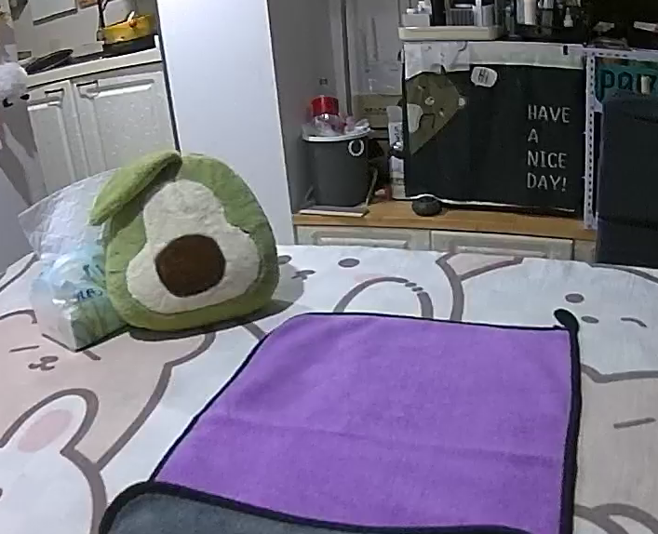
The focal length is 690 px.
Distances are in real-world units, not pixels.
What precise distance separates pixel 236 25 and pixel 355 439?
208.7 centimetres

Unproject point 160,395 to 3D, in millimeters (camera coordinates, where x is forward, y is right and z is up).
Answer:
(597, -151, -110)

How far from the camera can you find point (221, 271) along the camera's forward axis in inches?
26.87

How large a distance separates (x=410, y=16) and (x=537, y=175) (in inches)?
27.05

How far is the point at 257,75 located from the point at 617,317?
1953 millimetres

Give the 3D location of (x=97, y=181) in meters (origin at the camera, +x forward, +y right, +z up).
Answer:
(0.739, -0.256, 0.102)

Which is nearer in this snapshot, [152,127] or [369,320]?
[369,320]

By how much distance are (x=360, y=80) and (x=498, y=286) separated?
2.15 m

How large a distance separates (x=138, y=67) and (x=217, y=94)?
0.37 m

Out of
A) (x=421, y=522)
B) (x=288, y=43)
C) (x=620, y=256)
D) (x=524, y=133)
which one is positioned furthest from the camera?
(x=288, y=43)

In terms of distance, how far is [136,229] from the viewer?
27.05 inches

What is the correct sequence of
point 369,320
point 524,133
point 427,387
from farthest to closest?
point 524,133
point 369,320
point 427,387

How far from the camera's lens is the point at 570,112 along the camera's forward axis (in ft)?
6.98

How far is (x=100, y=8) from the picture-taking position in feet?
8.92

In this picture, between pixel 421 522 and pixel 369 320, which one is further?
pixel 369 320

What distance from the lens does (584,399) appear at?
0.52 m

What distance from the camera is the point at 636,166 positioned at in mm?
1235

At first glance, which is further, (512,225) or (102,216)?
(512,225)

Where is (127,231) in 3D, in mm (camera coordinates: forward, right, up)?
(689, -205, 42)

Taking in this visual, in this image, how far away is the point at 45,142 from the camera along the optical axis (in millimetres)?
2814

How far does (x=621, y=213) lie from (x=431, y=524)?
1051mm

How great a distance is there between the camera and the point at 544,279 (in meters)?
0.72

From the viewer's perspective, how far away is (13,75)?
126.0 centimetres
